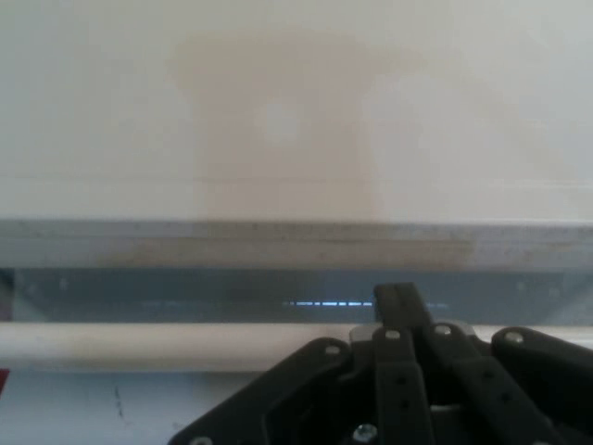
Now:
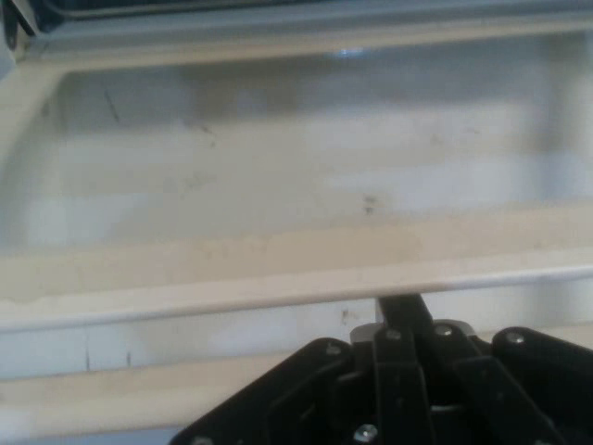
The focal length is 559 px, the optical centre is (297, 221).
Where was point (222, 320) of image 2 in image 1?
out of view
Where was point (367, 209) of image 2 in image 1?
out of view
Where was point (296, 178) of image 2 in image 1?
out of view
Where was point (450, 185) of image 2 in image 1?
out of view
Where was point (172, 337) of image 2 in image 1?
out of view
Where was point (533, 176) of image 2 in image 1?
out of view
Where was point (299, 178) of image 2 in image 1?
out of view
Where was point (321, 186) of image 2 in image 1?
out of view
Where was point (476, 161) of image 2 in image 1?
out of view
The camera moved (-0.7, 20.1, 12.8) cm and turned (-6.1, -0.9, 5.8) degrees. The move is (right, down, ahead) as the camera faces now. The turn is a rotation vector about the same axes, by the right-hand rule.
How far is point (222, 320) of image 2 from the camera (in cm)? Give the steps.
Same point in image 1: out of view, so can't triangulate
Depth ≈ 34.8 cm
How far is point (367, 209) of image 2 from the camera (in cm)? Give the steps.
Same point in image 1: out of view, so can't triangulate
Depth ≈ 35.5 cm
